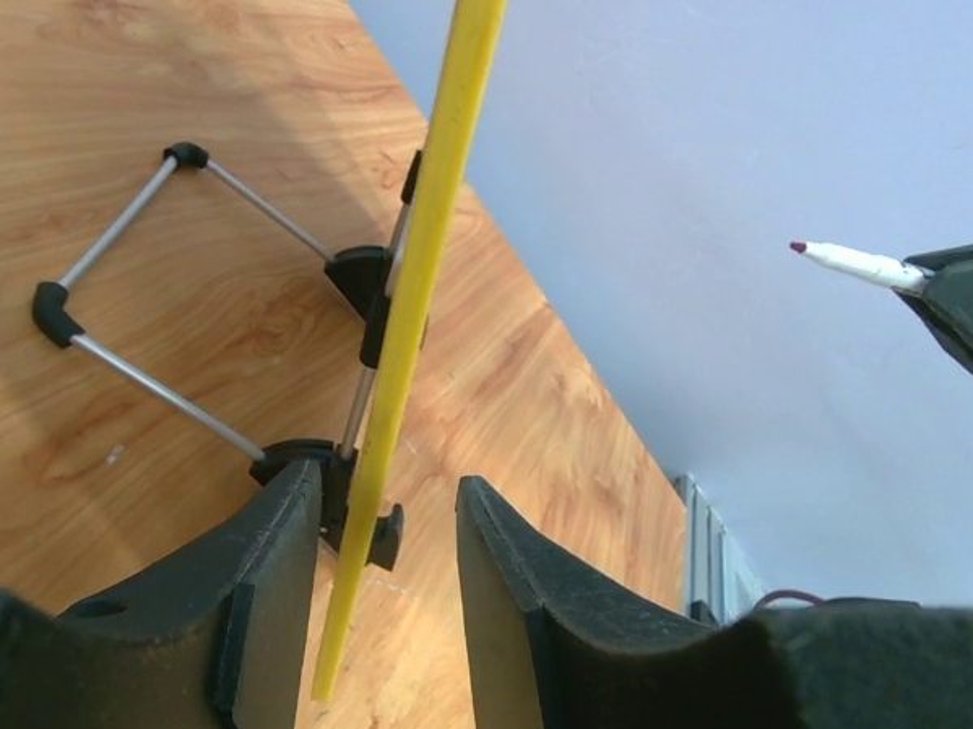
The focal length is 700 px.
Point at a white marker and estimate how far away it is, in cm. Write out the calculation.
Position in the image: (886, 271)
Edges: (797, 242), (925, 284)
Span in pixels = sqrt((925 - 797)^2 + (284 - 242)^2) = 135 px
Actual span ≈ 5.0 cm
Distance = focal length * actual span / span in pixels = 700 * 5.0 / 135 = 25.9 cm
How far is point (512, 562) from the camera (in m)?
0.093
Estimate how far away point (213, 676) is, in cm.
6.5
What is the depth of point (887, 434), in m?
0.687
